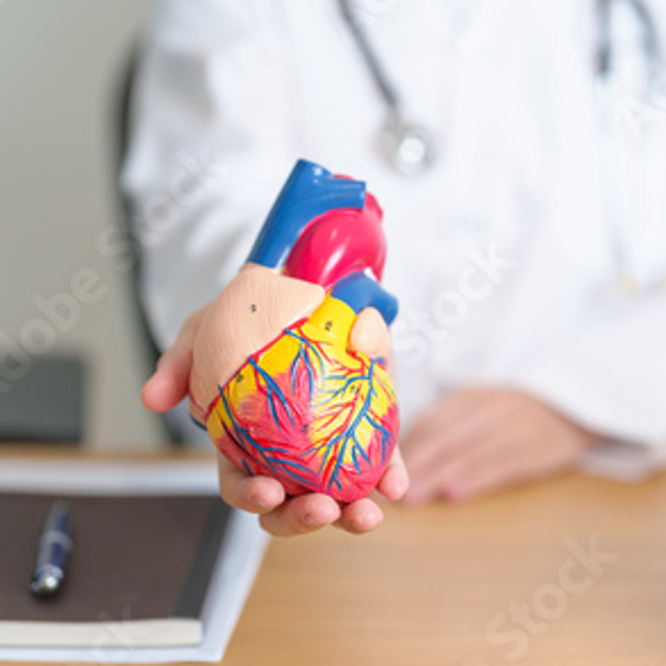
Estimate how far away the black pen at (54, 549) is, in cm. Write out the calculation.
Edges: (65, 503), (42, 598)
True size across the line of sight ≈ 5.8 cm
Size in the image = √((65 − 42)² + (598 − 503)²) = 98 px
Focal length ≈ 1120 px
Distance = focal length × true size ÷ size in the image = 1120 × 5.8 ÷ 98 = 66.3 cm
